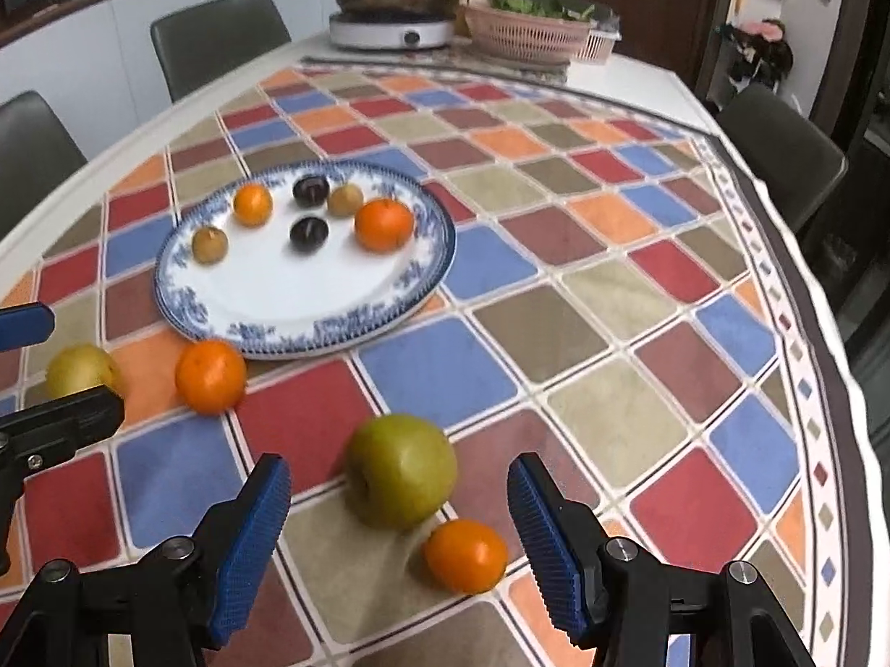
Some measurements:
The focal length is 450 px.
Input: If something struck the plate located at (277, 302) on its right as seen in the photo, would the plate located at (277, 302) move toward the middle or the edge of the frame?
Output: the edge
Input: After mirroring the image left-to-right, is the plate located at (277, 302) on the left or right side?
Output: right
